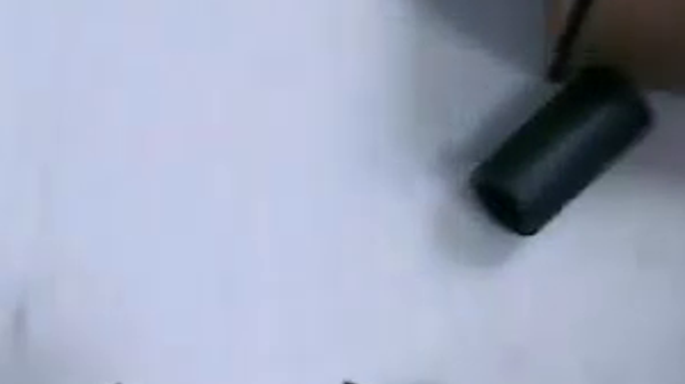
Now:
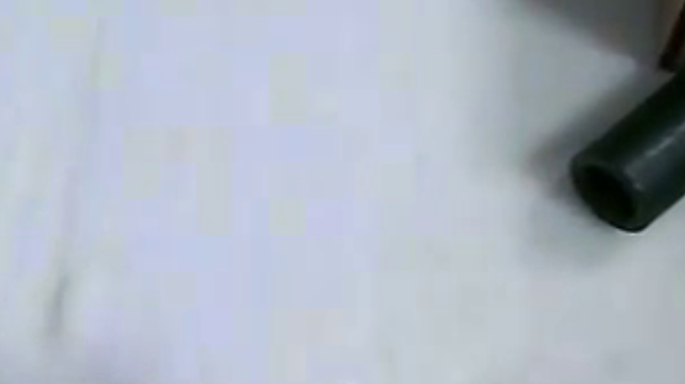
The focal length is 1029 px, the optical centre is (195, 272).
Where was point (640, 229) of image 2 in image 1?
[533, 233]
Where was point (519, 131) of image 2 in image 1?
[424, 142]
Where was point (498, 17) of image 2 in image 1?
[403, 31]
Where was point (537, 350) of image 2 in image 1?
[443, 348]
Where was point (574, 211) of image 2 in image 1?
[474, 216]
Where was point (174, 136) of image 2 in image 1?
[109, 156]
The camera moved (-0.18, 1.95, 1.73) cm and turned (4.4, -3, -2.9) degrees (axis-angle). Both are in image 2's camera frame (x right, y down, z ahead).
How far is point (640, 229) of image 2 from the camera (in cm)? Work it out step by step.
Match in image 1: (533, 233)
Lens distortion: small
Without the rotation = (533, 233) rotated by (-4.4, 3, 2.9) degrees = (594, 331)
Disparity in y = 331 - 229 = 102 px
Pixels from centre = 331 - 272 = 59 px
Depth = (focal length × move down - pixels from centre × move ahead) / disparity = (1029 × 1.95 - 59 × 1.73) / 102 = (2006.55 - 102.07) / 102 = 1904.48 / 102 = 18.7 cm
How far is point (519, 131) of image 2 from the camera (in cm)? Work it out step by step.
Match in image 1: (424, 142)
Lens distortion: small
Without the rotation = (424, 142) rotated by (-4.4, 3, 2.9) degrees = (484, 234)
Disparity in y = 234 - 131 = 103 px
Pixels from centre = 234 - 272 = -38 px
Depth = (focal length × move down - pixels from centre × move ahead) / disparity = (1029 × 1.95 - (-38) × 1.73) / 103 = (2006.55 - (-65.74)) / 103 = 2072.29 / 103 = 20.1 cm
